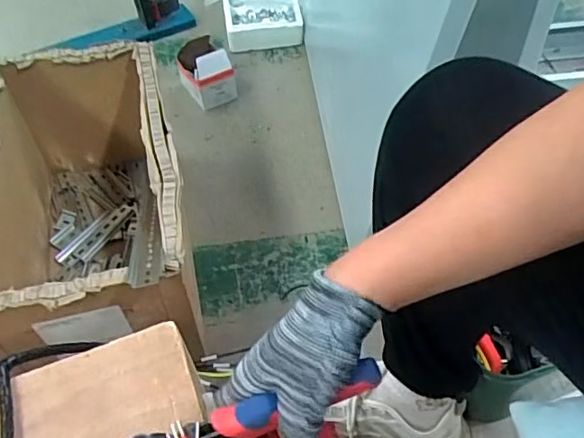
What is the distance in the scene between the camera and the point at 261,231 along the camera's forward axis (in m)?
0.930

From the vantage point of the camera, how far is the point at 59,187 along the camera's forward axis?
3.138 feet

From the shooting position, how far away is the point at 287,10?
123.8 cm

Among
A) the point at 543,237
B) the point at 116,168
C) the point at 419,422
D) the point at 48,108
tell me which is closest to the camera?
the point at 543,237

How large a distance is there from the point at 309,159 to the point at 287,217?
13.8 cm

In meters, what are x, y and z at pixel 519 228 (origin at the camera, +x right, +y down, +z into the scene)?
(0.137, 0.006, 0.333)

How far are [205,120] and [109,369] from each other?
0.716 metres

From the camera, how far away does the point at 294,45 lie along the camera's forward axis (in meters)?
1.234

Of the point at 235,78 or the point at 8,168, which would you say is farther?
the point at 235,78

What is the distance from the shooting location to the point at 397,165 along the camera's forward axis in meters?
0.474

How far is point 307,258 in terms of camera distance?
35.11 inches

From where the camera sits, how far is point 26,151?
848mm

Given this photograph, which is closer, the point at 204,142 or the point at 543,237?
the point at 543,237

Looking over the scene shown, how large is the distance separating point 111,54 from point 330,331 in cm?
66.1

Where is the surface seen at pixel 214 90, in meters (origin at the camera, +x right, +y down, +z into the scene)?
(-0.155, -0.255, 1.094)

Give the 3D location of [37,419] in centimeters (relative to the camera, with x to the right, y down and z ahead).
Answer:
(-20.1, 15.8, 43.3)

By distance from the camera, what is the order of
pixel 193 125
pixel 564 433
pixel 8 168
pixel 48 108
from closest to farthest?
pixel 564 433, pixel 8 168, pixel 48 108, pixel 193 125

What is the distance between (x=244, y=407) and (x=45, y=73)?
678 mm

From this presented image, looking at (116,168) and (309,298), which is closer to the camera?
(309,298)

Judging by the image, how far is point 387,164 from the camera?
1.560ft

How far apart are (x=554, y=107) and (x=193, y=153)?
76.4 cm

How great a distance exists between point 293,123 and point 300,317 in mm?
772

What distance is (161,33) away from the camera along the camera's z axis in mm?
1251
